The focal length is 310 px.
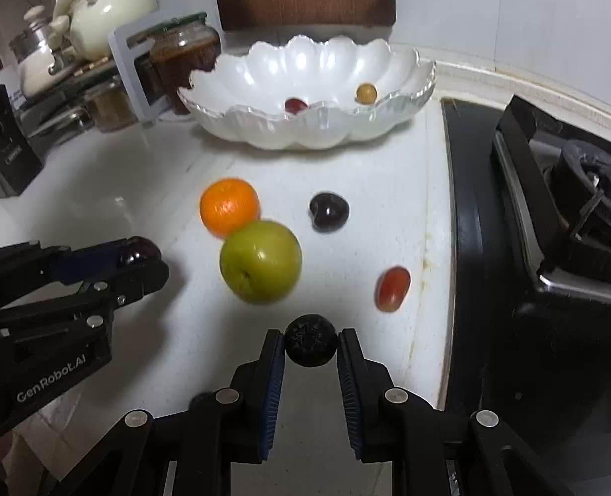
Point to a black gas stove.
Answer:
(593, 232)

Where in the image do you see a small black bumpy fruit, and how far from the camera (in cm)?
(310, 340), 11.8 cm

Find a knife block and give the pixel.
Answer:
(3,152)

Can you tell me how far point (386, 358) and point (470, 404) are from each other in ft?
0.179

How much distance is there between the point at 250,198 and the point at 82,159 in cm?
38.6

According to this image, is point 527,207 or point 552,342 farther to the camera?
point 527,207

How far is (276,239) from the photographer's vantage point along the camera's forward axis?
0.165 m

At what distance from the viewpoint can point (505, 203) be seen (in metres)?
0.219

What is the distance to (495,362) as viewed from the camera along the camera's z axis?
0.457 ft

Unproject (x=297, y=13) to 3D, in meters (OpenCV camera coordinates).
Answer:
(-0.013, -0.338, 0.346)

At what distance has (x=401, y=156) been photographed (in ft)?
0.900

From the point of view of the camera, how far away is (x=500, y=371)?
135 millimetres

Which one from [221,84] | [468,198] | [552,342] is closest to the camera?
[552,342]

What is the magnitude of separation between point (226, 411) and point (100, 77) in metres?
0.503

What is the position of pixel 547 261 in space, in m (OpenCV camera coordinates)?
(0.157, 0.008, 0.152)

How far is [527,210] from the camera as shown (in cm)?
19.2

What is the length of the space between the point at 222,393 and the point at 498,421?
7.7 centimetres

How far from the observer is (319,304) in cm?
18.4

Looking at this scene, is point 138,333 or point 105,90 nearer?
point 138,333

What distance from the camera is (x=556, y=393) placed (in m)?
0.117
